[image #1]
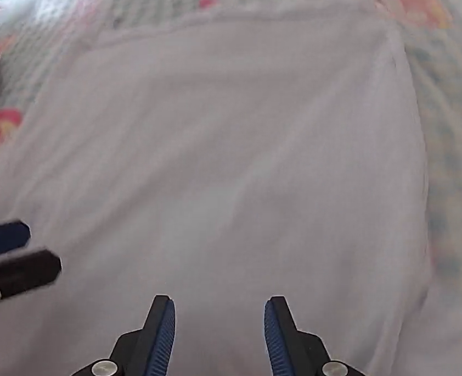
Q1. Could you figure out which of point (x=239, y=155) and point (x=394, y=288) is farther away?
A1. point (x=239, y=155)

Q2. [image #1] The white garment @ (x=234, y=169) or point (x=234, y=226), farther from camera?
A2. the white garment @ (x=234, y=169)

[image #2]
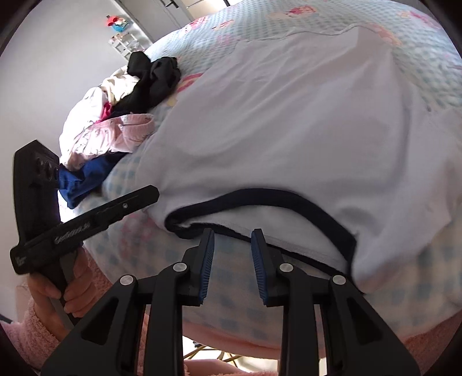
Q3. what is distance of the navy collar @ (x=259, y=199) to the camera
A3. 14.3cm

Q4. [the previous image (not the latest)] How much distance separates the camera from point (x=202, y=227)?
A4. 19.7cm

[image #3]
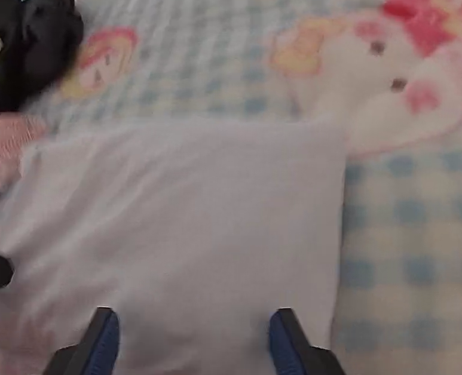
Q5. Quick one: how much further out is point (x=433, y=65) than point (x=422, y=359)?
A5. 8.4cm

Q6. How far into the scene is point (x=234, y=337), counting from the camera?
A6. 12.2cm

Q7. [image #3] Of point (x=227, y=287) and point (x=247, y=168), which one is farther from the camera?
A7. point (x=247, y=168)

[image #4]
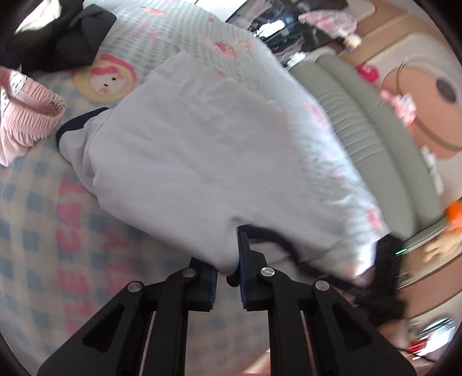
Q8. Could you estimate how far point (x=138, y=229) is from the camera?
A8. 12.7cm

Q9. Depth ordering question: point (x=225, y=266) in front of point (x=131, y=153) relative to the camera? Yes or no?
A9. yes

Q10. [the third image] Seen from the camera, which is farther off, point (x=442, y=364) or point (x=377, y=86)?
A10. point (x=377, y=86)

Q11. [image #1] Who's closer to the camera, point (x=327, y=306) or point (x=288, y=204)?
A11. point (x=327, y=306)

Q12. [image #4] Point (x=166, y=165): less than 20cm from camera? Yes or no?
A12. yes

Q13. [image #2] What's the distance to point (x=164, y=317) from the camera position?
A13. 4.7cm

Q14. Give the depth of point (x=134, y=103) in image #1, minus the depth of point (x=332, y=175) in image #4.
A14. -22.8cm

